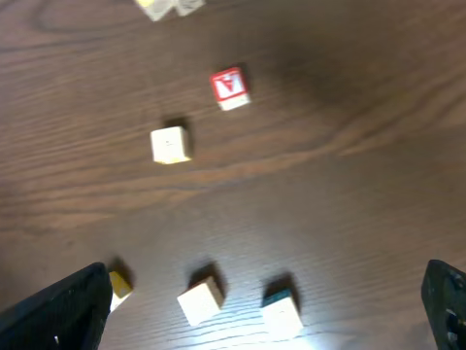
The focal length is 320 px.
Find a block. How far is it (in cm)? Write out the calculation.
Position in the image: (201, 300)
Edge pixels: (184, 312), (219, 291)
Span in the image = √((219 - 184)² + (312 - 291)²) = 41 px
Real span ≈ 3.8 cm
Distance from the camera = focal length × real span / span in the image = 320 × 3.8 / 41 = 29.7 cm
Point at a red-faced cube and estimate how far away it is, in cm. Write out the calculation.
Position in the image: (231, 97)
Edge pixels: (224, 71), (236, 107)
Span in the image = √((236 - 224)² + (107 - 71)²) = 38 px
Real span ≈ 3.8 cm
Distance from the camera = focal length × real span / span in the image = 320 × 3.8 / 38 = 32.0 cm
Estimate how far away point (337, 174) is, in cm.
32.8
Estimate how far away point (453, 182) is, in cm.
31.9
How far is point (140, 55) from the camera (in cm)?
35.4
